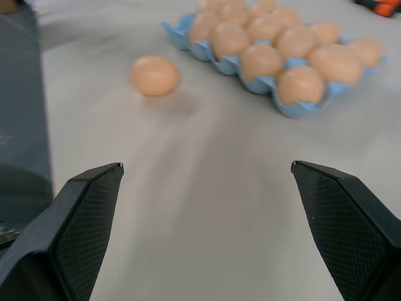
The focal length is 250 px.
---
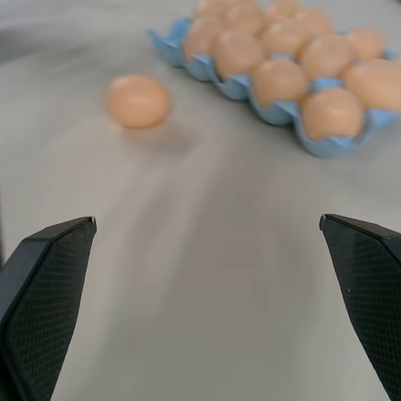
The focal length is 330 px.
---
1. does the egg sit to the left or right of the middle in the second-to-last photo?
right
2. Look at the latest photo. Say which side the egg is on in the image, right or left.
right
